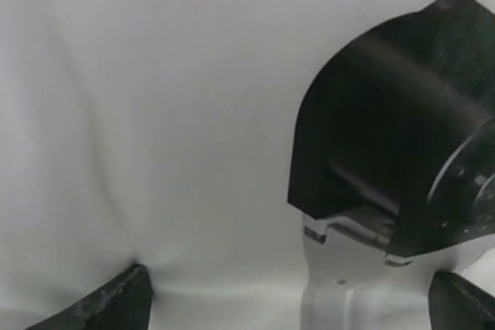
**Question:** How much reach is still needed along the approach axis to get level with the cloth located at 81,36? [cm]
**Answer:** It's 1.9 cm.

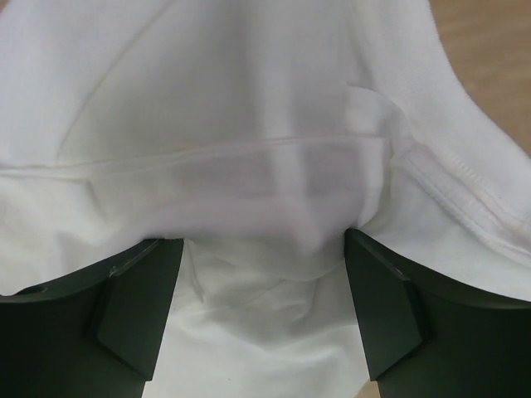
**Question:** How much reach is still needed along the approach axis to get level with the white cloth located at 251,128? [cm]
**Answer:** It's 2.5 cm.

